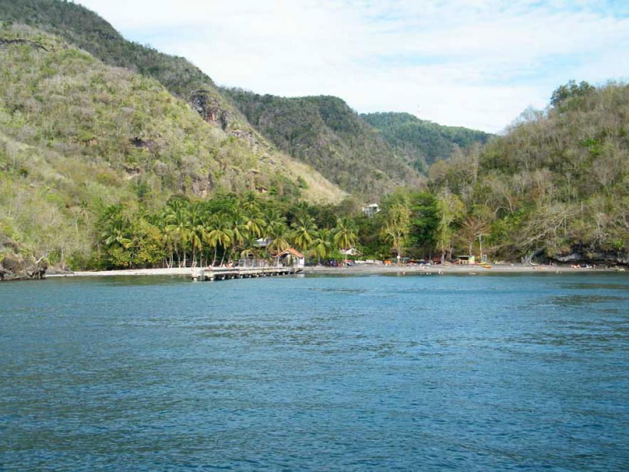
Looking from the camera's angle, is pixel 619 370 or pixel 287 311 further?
pixel 287 311

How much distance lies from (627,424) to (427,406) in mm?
6059

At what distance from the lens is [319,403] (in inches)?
815

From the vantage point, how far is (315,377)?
24235mm

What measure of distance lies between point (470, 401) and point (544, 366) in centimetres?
688

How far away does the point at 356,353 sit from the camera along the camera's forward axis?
2884cm

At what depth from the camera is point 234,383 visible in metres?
23.3

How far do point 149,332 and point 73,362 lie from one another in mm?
8401

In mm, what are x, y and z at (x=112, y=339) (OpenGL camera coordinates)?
(-10897, -5582, -32791)

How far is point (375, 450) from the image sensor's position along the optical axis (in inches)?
648

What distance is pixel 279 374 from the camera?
2467 centimetres

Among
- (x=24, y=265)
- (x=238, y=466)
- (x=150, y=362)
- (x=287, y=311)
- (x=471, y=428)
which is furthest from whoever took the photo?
(x=24, y=265)

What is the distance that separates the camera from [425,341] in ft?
105

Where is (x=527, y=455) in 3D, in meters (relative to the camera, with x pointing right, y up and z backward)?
(5.65, -5.81, -16.01)

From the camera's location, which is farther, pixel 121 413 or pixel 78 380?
pixel 78 380

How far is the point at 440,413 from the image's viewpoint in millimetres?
19498

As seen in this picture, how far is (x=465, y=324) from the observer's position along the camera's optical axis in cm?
3848

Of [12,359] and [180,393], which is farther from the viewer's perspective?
[12,359]

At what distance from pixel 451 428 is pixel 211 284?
2376 inches

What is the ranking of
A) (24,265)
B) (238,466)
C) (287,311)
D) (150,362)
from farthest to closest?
1. (24,265)
2. (287,311)
3. (150,362)
4. (238,466)

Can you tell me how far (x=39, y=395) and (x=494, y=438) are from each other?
51.0ft

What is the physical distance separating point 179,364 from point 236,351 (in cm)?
352

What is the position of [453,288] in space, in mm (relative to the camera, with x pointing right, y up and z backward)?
(15096, -5758, -65820)
